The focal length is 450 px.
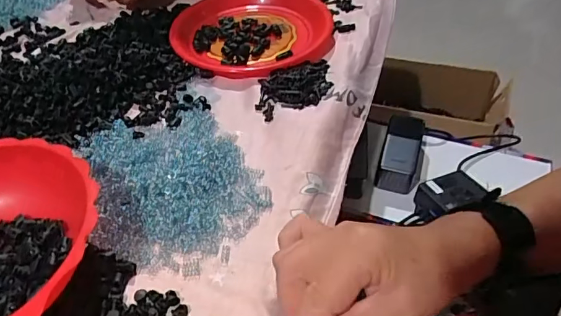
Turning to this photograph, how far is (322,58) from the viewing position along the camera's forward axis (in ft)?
2.302

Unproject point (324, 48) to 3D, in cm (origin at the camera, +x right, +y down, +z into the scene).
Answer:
(6.7, -17.1, 71.2)

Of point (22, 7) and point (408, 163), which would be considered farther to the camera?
point (22, 7)

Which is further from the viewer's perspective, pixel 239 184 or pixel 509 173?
pixel 509 173

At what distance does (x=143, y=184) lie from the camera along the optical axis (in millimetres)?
486

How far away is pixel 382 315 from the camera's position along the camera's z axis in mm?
275

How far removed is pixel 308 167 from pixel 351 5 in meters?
0.440

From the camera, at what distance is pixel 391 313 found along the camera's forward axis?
0.274 metres

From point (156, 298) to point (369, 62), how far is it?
1.641 feet

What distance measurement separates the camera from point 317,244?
0.984ft

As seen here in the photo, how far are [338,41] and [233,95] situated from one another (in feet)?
0.677

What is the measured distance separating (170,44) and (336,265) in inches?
21.49

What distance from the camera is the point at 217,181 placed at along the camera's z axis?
501mm

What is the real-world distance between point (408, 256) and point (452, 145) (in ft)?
1.842

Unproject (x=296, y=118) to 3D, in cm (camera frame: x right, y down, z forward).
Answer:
(2.0, -5.1, 59.0)

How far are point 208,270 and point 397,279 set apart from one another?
21.0cm

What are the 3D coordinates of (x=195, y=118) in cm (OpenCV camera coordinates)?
(-11.4, -5.2, 58.7)

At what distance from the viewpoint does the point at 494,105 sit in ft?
4.260

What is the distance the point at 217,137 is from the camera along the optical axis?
558mm

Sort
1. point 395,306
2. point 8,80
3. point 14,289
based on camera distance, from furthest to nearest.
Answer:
point 8,80 → point 14,289 → point 395,306

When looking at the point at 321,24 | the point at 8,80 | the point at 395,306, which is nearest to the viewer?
the point at 395,306

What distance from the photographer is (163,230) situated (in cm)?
45.3

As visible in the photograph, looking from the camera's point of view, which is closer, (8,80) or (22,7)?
(8,80)
